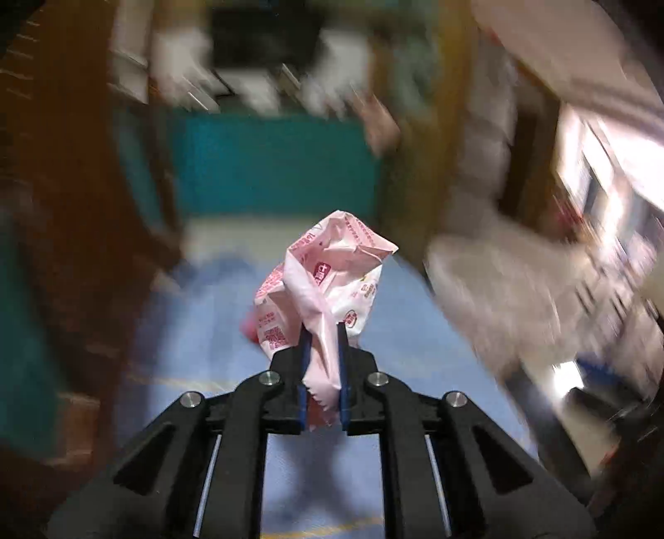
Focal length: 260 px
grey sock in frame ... no
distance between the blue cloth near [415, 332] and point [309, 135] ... 1.45 m
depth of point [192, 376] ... 0.23 m
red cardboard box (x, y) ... not in view
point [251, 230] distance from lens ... 1.64 m
